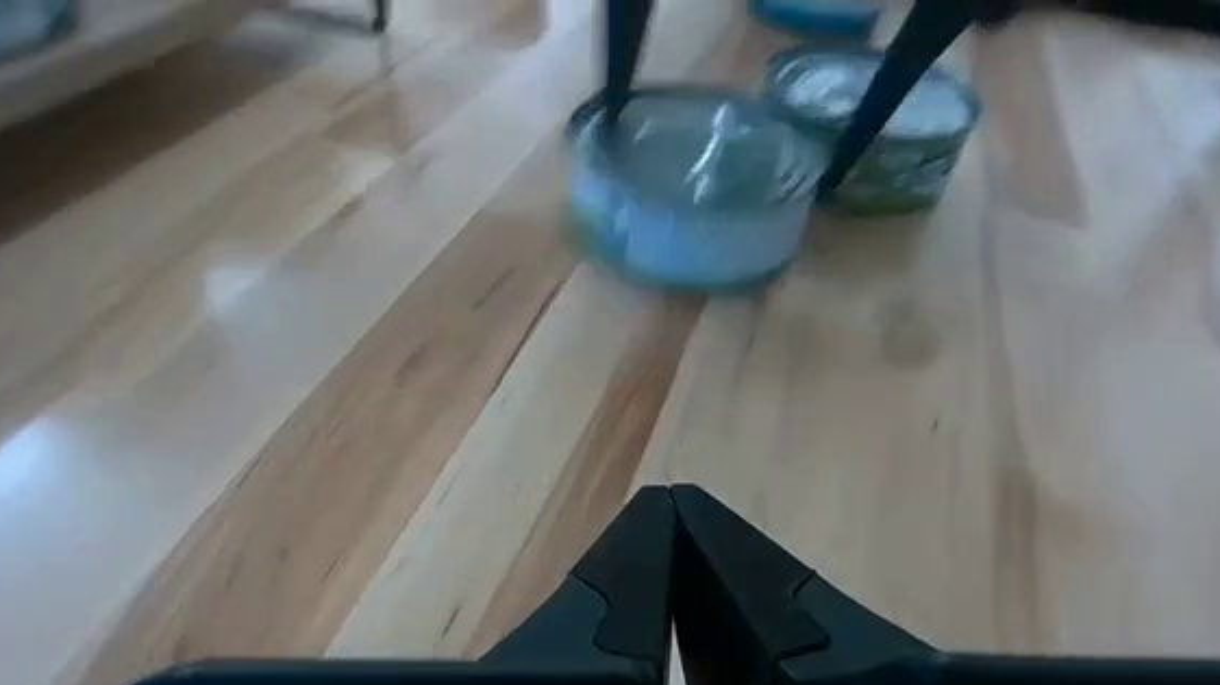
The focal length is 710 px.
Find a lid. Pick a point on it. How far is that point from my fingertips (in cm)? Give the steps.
Where the fingertips would meet: pixel (677, 521), depth ≈ 11.0 cm
Lid: pixel (701, 151), depth ≈ 22.6 cm
Ahead = object depth − fingertip depth = 22.6 − 11.0 = 11.6 cm
Right of the fingertips ≈ 1.9 cm
Down from the fingertips ≈ -9.9 cm
Distance = √(ahead² + right² + down²) = √(11.6² + 1.9² + (-9.9)²) = 15.4 cm
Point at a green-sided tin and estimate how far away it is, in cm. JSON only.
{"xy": [816, 75], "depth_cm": 27.7}
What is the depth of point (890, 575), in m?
0.159
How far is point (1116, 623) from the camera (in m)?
0.155
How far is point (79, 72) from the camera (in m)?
0.218
